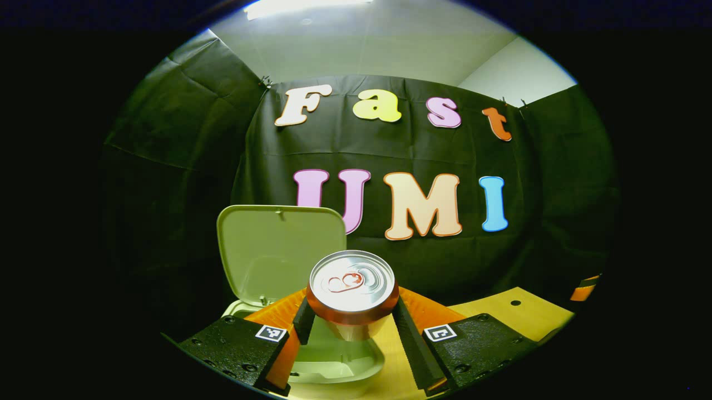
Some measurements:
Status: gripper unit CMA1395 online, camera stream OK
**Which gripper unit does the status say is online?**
The status says gripper unit CMA1395 is online.

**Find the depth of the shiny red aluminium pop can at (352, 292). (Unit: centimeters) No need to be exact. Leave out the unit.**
10

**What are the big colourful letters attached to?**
They are on the black cloth hanging at the back.

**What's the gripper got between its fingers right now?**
It has a drinks can between its fingers.

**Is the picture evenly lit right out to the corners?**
No, the fisheye view leaves the corners black, while a bright light shows at the top.

